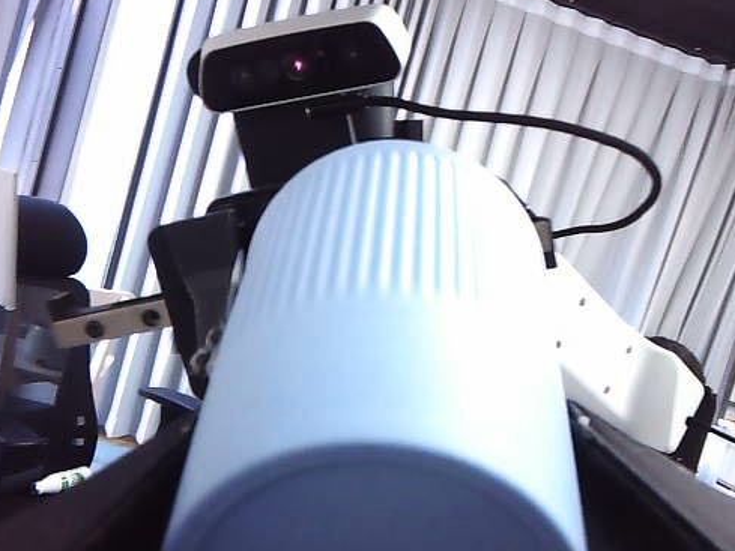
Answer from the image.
Measured from the camera, the farther of the spot at pixel 60,442 and the spot at pixel 173,472 is the spot at pixel 60,442.
The picture puts the spot at pixel 304,535 at a depth of 0.082 meters.
Looking through the camera, the spot at pixel 230,44 is about 0.241 meters away.
The scene depth at the spot at pixel 549,479 is 0.085 meters.
The distance from the camera to the spot at pixel 68,260 is 2.089 meters.
The camera is separated from the spot at pixel 372,536 by 0.082 meters.
In the real scene, the spot at pixel 68,260 and the spot at pixel 173,472 are separated by 2.161 meters, point to point.
Measured point to point, the spot at pixel 304,535 and the spot at pixel 549,479 are 0.031 meters apart.
